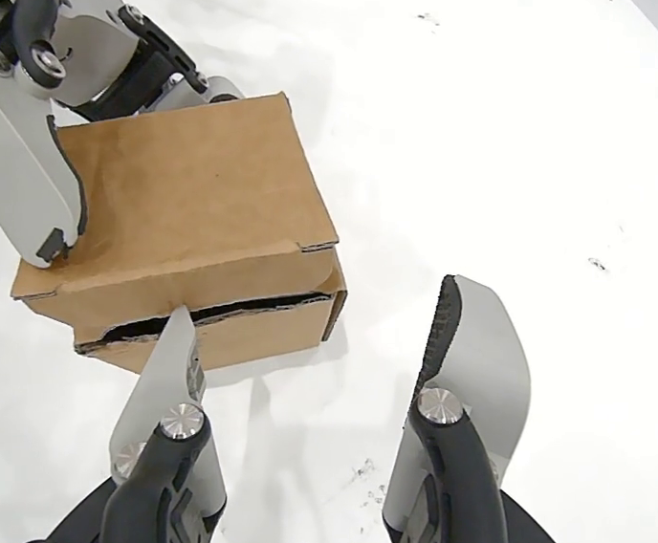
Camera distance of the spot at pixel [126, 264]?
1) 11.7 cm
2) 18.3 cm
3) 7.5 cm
1)

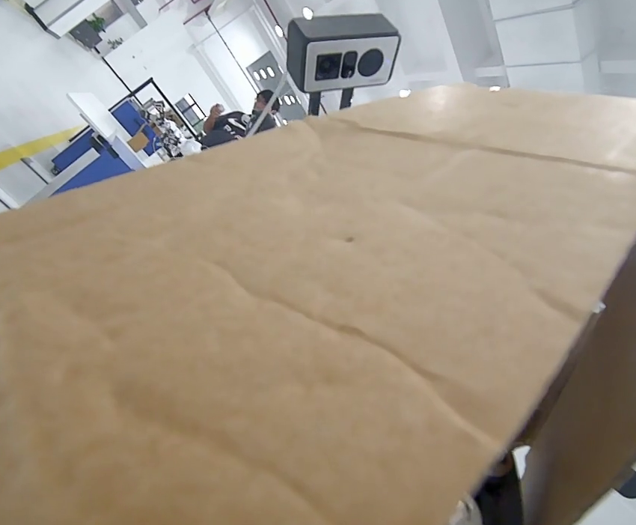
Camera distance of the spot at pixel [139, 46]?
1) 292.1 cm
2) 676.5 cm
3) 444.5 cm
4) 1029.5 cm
3)

